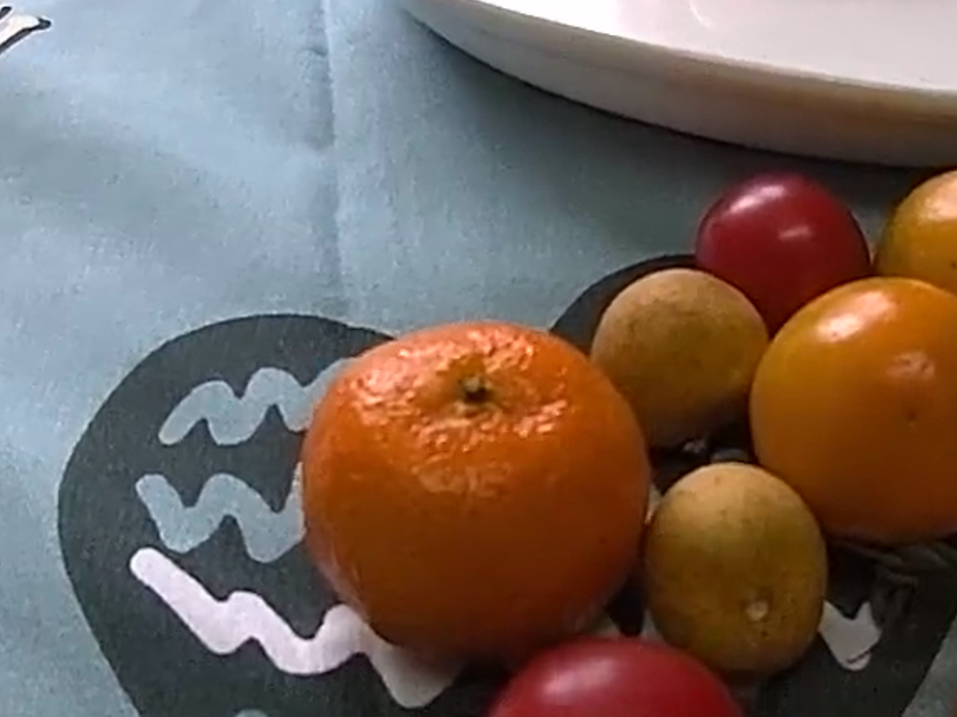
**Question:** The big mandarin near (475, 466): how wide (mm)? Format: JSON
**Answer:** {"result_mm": 43}

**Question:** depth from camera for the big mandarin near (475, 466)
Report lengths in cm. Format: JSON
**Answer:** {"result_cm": 11.8}

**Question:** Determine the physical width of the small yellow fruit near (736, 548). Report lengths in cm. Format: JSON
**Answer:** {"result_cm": 2.4}

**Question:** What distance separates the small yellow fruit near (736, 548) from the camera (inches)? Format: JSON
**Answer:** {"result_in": 5.0}

